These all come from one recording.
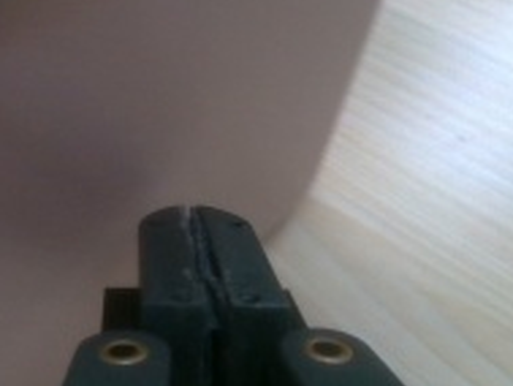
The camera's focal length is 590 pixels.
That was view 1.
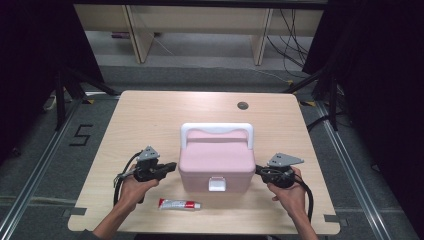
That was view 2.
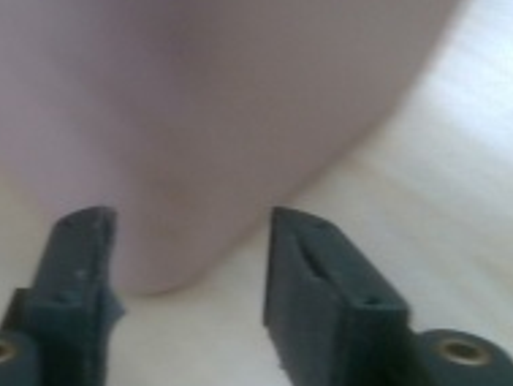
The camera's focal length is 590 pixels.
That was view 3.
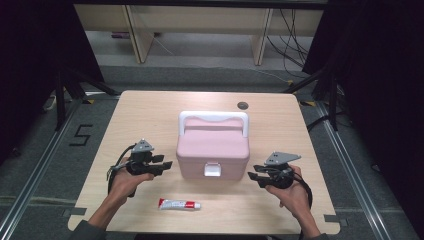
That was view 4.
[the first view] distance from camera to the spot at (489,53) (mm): 272
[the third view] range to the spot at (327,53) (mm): 150
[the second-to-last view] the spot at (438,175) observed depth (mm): 215
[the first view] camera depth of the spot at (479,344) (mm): 181
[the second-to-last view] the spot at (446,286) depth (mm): 192
